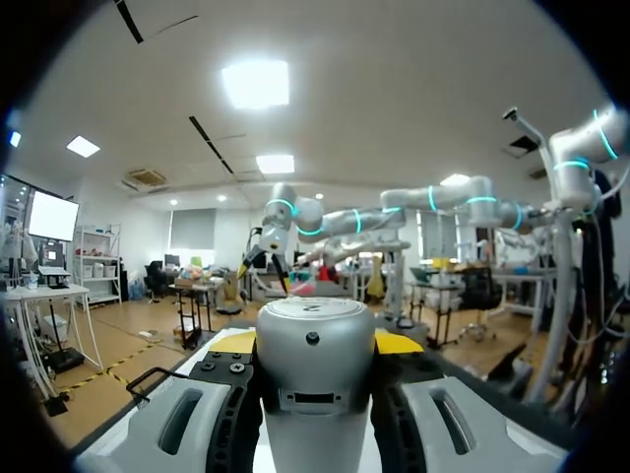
quick q: the point at (264, 337) farther from cam than the point at (202, 141)? True or false?

False

Report the depth value at the point at (224, 186). Give it in m.

About 3.88 meters

Estimate the distance from the camera to the point at (153, 196). Give it in m.

About 3.66 meters

Say how much deeper the point at (355, 190) sits than the point at (382, 77). Give it in m.

About 3.00 meters

Does the point at (407, 302) sit beyond the 5 meters mark from the camera? True or false?

False

how far between the point at (202, 141) and the point at (355, 190)
Give it in m.

About 3.22 meters

How far apart are the point at (382, 77) and the point at (153, 196) in real space, point to point (m)?

About 5.04 meters

Can you measure the point at (264, 337) to the point at (407, 302) (m)?

About 3.66 meters

